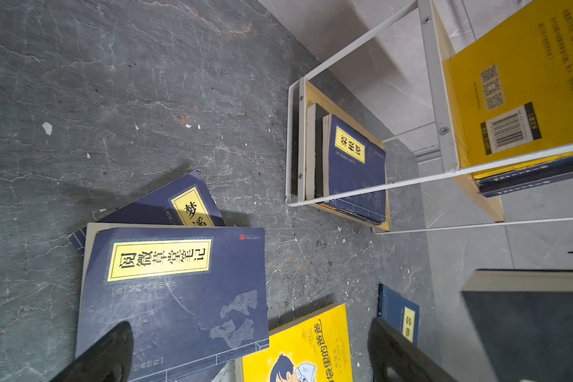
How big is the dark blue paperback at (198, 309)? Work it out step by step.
True size ≈ 17.9 cm
Edges: (79, 312), (266, 308)
Size in pixels = √((266 - 79)² + (312 - 308)²) = 187 px
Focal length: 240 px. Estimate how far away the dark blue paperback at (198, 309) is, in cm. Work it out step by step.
Distance from the camera = focal length · true size / size in pixels = 240 · 17.9 / 187 = 23.0 cm
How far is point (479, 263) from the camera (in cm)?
71.1
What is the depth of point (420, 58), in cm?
51.9
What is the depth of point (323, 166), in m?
0.357
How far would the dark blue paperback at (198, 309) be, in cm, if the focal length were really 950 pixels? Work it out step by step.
Distance from the camera = focal length · true size / size in pixels = 950 · 17.9 / 187 = 90.9 cm
